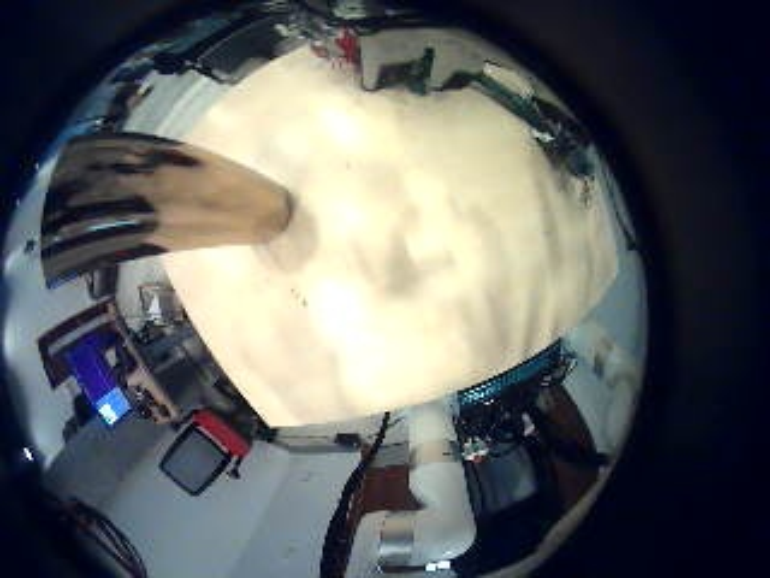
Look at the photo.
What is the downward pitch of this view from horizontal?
78°
